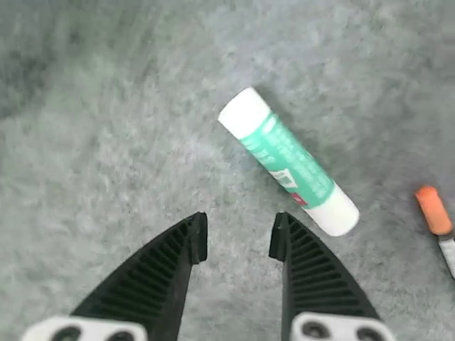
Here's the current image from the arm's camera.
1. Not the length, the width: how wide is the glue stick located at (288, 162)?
2.0 cm
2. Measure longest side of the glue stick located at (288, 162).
8.6 cm
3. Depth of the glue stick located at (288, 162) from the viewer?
14.5 cm
